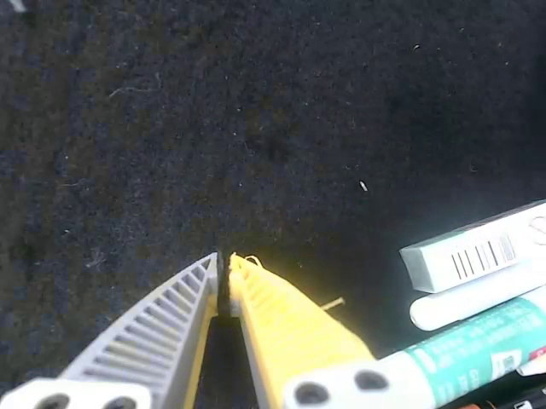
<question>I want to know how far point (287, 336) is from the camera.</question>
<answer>About 9.4 cm.</answer>
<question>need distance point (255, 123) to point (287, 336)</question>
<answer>About 9.7 cm.</answer>
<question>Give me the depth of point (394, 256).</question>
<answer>About 16.7 cm.</answer>
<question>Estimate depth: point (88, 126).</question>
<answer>About 15.7 cm.</answer>
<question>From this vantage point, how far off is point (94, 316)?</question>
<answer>About 15.3 cm.</answer>
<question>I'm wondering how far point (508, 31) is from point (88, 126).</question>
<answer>About 19.0 cm.</answer>
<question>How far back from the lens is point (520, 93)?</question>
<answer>About 17.6 cm.</answer>
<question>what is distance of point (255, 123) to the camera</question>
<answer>About 16.5 cm.</answer>
